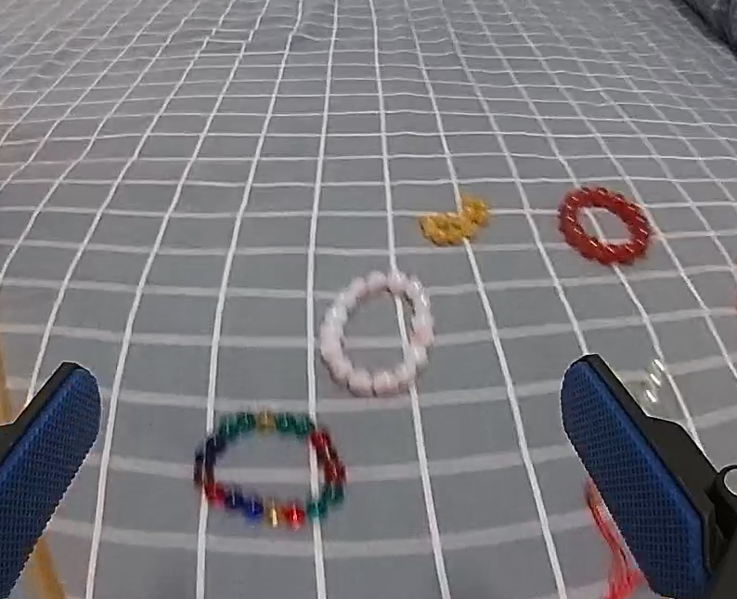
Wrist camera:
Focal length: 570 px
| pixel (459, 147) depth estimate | 454 mm |
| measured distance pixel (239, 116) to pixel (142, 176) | 117 mm |
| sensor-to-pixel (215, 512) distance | 238 mm |
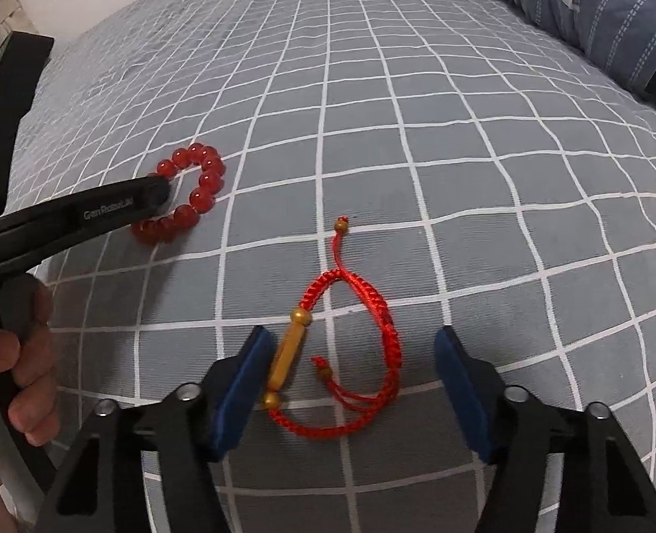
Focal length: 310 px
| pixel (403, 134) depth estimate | 167 mm |
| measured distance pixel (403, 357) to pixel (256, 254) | 81 mm |
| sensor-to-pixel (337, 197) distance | 151 mm |
